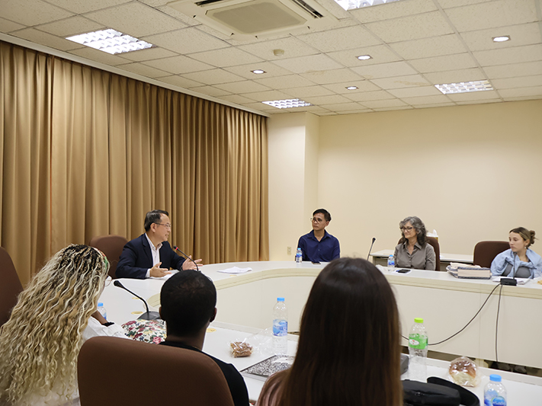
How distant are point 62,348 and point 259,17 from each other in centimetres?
244

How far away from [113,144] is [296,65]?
2.00 meters

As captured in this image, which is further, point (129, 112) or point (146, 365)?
point (129, 112)

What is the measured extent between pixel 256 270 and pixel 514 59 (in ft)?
9.72

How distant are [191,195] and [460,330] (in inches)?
139

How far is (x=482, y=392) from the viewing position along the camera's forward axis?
5.30 ft

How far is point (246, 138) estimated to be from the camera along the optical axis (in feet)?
22.1

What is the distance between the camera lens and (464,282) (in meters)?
3.43

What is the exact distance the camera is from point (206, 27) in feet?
11.4

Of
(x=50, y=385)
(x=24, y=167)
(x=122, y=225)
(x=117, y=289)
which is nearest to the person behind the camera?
(x=50, y=385)

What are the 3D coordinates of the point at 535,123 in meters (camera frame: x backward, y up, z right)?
(-5.86, 0.99, 3.32)

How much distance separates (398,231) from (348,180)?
3.54 feet

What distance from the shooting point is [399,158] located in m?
6.75

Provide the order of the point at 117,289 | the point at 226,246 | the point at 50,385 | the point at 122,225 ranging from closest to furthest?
the point at 50,385 < the point at 117,289 < the point at 122,225 < the point at 226,246

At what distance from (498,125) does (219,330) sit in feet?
17.2

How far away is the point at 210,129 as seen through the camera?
20.0 feet

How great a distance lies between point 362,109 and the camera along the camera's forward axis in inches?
263

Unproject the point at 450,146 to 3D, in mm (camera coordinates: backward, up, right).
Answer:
(-6387, 774, 2455)

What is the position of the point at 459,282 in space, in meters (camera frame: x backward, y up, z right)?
(-3.45, -0.59, 1.39)

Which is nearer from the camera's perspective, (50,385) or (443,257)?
(50,385)

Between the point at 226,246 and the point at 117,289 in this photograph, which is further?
the point at 226,246

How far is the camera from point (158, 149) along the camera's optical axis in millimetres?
5297

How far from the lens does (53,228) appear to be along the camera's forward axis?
4.12 metres
